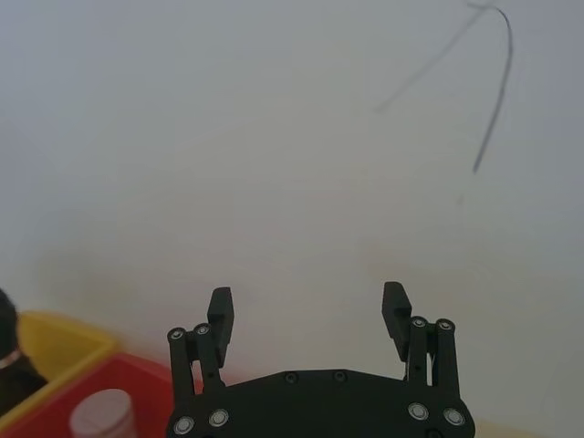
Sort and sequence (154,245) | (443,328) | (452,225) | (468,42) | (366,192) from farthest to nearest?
(154,245), (366,192), (452,225), (468,42), (443,328)

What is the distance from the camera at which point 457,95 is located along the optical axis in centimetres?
24.1

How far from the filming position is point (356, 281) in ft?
1.046

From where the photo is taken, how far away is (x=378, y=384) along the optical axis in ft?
0.355

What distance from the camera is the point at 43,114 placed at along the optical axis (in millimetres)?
403

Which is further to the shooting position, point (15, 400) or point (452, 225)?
point (15, 400)

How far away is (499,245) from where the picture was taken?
0.259 meters

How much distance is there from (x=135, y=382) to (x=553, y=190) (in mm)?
438

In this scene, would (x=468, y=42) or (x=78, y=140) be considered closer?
(x=468, y=42)

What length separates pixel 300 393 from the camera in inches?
4.17

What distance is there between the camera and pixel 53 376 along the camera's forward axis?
18.18 inches

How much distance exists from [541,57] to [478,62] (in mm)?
34

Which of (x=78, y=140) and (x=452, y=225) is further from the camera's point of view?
(x=78, y=140)

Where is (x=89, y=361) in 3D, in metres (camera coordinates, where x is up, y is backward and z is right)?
(-0.161, -0.400, -0.229)

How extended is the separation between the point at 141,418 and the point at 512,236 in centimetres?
40.6

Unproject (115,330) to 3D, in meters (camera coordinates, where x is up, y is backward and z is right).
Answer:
(-0.148, -0.470, -0.235)

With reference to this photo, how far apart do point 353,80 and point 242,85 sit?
0.097 metres

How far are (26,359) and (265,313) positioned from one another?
279 millimetres

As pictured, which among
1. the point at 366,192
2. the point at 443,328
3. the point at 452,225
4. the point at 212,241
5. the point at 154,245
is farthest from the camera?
the point at 154,245

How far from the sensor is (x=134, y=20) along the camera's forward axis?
0.325 metres

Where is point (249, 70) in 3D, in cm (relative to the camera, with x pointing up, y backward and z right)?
(12.4, -29.9, -3.7)

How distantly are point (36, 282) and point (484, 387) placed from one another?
56.7 centimetres

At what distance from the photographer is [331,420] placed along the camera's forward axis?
9.7cm
